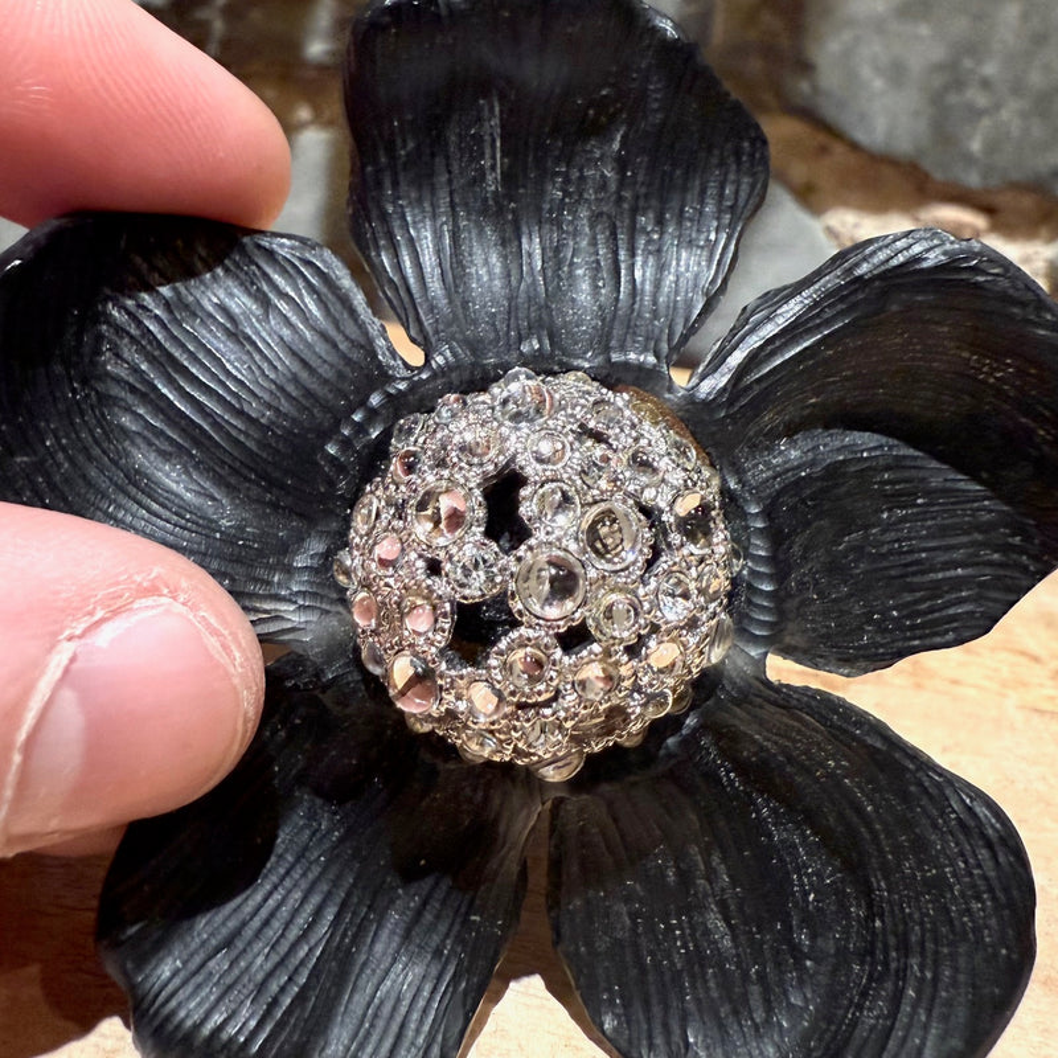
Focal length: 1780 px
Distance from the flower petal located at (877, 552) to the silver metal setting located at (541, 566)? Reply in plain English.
The Euclidean distance from the silver metal setting located at (541, 566) to the flower petal located at (877, 552) measures 2.7 centimeters.
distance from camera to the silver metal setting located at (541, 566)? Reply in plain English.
Measured from the camera, the silver metal setting located at (541, 566) is 11.4 centimeters away.
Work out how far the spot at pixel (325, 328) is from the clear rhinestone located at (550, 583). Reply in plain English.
The Euclidean distance from the spot at pixel (325, 328) to the clear rhinestone located at (550, 583) measures 2.7 centimeters.
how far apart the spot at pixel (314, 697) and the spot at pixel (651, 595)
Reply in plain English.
distance from the spot at pixel (314, 697) to the spot at pixel (651, 595) is roughly 2.6 centimeters
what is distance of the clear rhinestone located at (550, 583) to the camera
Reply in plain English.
The clear rhinestone located at (550, 583) appears at a camera distance of 11.4 centimeters.
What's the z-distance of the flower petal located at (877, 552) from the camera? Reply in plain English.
From the viewpoint of this photo, the flower petal located at (877, 552) is 12.6 centimeters away.
